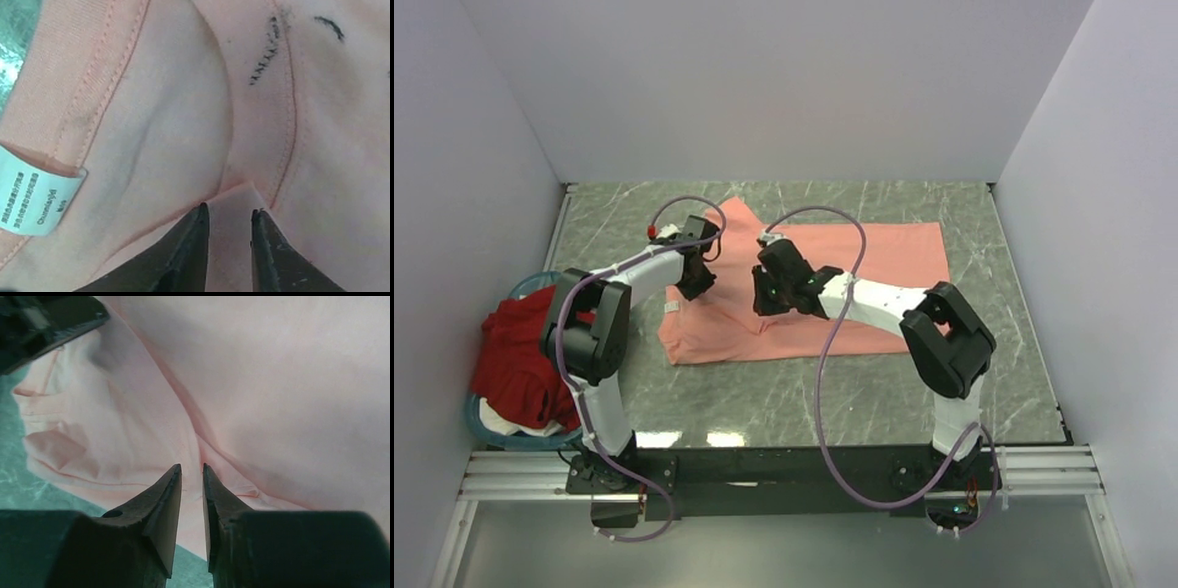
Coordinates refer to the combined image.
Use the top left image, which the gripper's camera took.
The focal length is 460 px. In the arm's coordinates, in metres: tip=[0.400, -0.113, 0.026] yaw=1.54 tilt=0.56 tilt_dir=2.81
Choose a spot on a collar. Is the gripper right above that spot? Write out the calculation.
Collar: at (249, 22)
Where the gripper would land: (225, 205)
Error right in the picture ≈ 0.007 m
Error up in the picture ≈ 0.060 m
Picture right, in the arm's axes = (cos(yaw), sin(yaw)) = (cos(1.54), sin(1.54)) = (0.031, 1.000)
Picture up, in the arm's axes = (-sin(yaw), cos(yaw)) = (-1.000, 0.031)
Move = error right × picture right + error up × picture up = 0.007 × (0.031, 1.000) + 0.060 × (-1.000, 0.031) = (-0.060, 0.009) m
Target = tip + move = (0.400, -0.113) + (-0.060, 0.009) = (0.340, -0.104) m
Length of the move = √((-0.060)² + 0.009²) = 0.061 m
Lined up (within 0.02 m)? 0.061 ≥ 0.02, so no
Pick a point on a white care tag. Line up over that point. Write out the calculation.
White care tag: at (17, 188)
Where the gripper would land: (225, 205)
Error right in the picture ≈ -0.065 m
Error up in the picture ≈ 0.012 m
Picture right, in the arm's axes = (cos(yaw), sin(yaw)) = (cos(1.54), sin(1.54)) = (0.031, 1.000)
Picture up, in the arm's axes = (-sin(yaw), cos(yaw)) = (-1.000, 0.031)
Move = error right × picture right + error up × picture up = -0.065 × (0.031, 1.000) + 0.012 × (-1.000, 0.031) = (-0.014, -0.065) m
Target = tip + move = (0.400, -0.113) + (-0.014, -0.065) = (0.386, -0.178) m
Length of the move = √((-0.014)² + (-0.065)²) = 0.066 m
Lined up already (within 0.02 m)? 0.066 ≥ 0.02, so no
